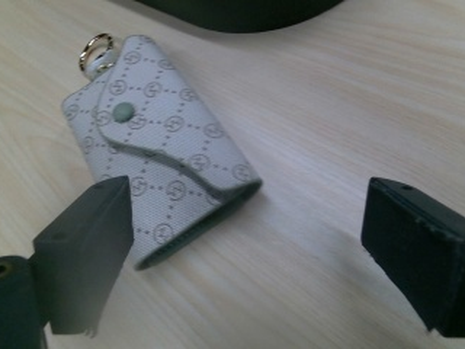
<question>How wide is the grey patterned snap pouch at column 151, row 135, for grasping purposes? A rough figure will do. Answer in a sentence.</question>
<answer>The grey patterned snap pouch at column 151, row 135 has a width of 6 cm.</answer>
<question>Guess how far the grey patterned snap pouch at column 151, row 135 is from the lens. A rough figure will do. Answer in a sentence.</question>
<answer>In this image, the depth of the grey patterned snap pouch at column 151, row 135 is roughly 14 cm.</answer>
